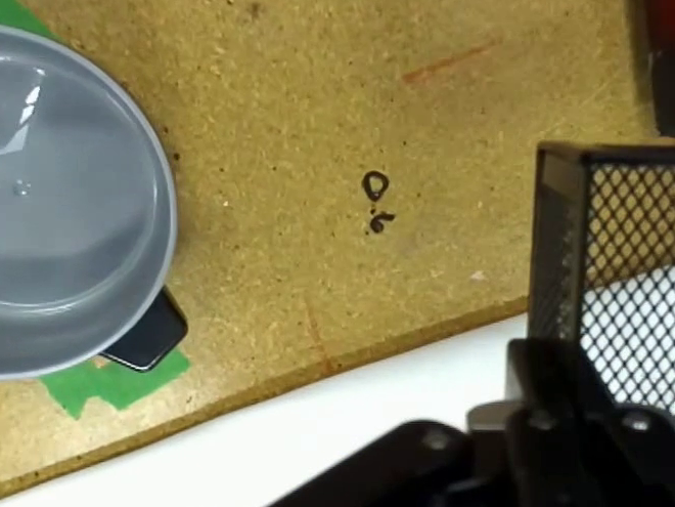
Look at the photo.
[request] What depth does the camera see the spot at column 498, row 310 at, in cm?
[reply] About 38.2 cm from the camera.
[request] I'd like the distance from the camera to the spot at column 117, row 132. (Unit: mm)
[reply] That's 325 mm.
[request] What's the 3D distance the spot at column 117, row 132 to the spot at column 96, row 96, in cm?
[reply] Roughly 1.6 cm.
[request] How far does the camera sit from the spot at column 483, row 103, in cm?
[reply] The depth is 35.8 cm.
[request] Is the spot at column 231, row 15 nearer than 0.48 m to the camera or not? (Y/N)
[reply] Y
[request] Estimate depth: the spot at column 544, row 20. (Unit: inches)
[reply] 14.0 in, roughly.
